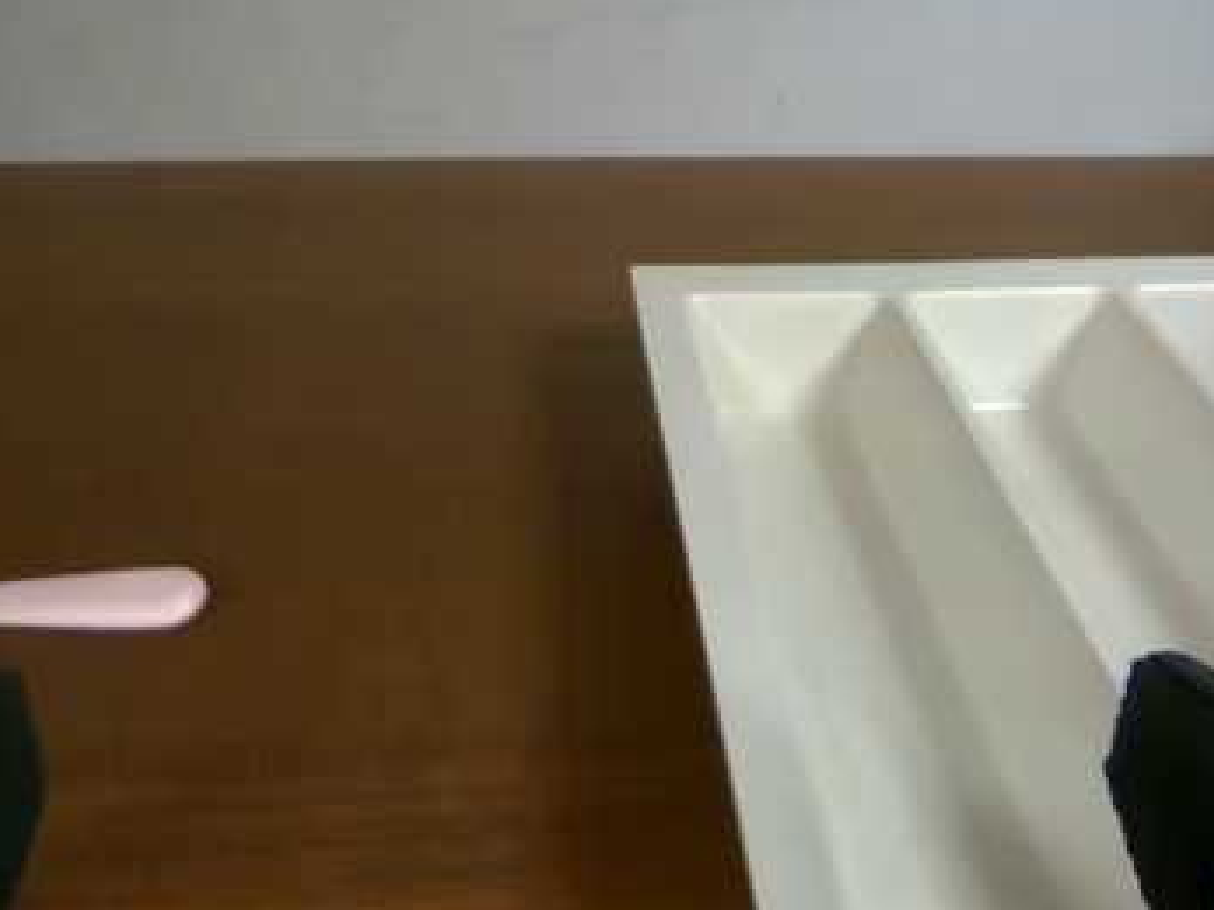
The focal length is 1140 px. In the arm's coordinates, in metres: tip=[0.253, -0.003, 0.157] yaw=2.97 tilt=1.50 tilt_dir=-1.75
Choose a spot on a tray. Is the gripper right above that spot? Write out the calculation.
Tray: at (1005, 488)
Where the gripper would land: below the picture
Offset right in the picture: about 0.121 m
Offset up in the picture: about 0.184 m
Picture right, in the arm's axes = (cos(yaw), sin(yaw)) = (cos(2.97), sin(2.97)) = (-0.985, 0.171)
Picture up, in the arm's axes = (-sin(yaw), cos(yaw)) = (-0.171, -0.985)
Move = offset right * picture right + offset up * picture up = 0.121 * (-0.985, 0.171) + 0.184 * (-0.171, -0.985) = (-0.151, -0.161) m
Goal = tip + move = (0.253, -0.003) + (-0.151, -0.161) = (0.102, -0.164) m
Distance to move = sqrt((-0.151)^2 + (-0.161)^2) = 0.221 m
Lined up (within 0.02 m)? 0.221 >= 0.02, so no
